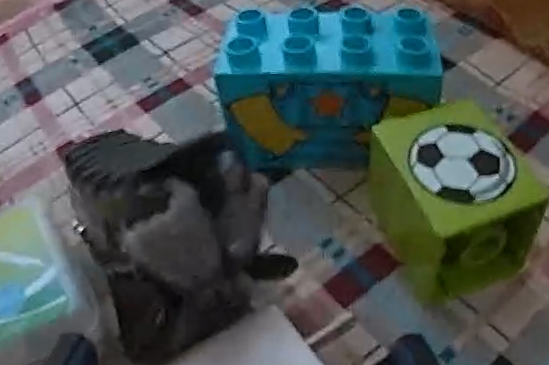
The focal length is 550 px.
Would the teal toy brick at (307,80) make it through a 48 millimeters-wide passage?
No
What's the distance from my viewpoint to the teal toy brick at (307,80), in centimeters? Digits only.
14.5
